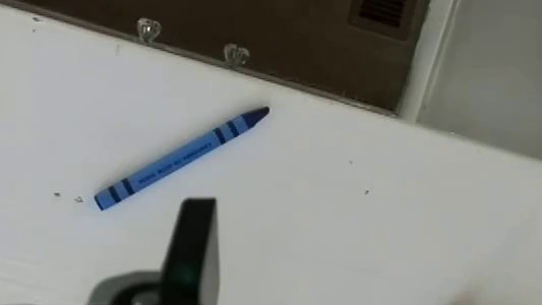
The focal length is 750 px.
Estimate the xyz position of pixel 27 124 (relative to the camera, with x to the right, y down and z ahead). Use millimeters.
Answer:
(-101, -12, 313)

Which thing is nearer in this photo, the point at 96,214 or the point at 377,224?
the point at 96,214

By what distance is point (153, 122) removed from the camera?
12.81 inches

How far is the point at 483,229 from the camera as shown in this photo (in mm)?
379

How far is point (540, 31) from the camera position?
120.7 centimetres

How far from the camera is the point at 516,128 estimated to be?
1.208 m

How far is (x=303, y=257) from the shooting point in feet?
1.175

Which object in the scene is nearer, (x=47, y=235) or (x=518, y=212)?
(x=47, y=235)

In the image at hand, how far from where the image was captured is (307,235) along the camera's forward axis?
35.6 cm

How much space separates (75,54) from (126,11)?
105.0cm

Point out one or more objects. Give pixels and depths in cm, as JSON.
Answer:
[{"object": "blue crayon", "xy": [180, 159], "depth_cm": 32.6}]

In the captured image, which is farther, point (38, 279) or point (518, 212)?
point (518, 212)

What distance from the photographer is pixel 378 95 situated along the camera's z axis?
148.9 cm

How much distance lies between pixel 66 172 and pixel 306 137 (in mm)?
108

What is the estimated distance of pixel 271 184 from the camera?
346 mm

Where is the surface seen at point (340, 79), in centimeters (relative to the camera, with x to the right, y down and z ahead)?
(13.6, -14.3, 145.8)

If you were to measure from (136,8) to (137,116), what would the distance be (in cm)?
105.0

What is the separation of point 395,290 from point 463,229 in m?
0.046
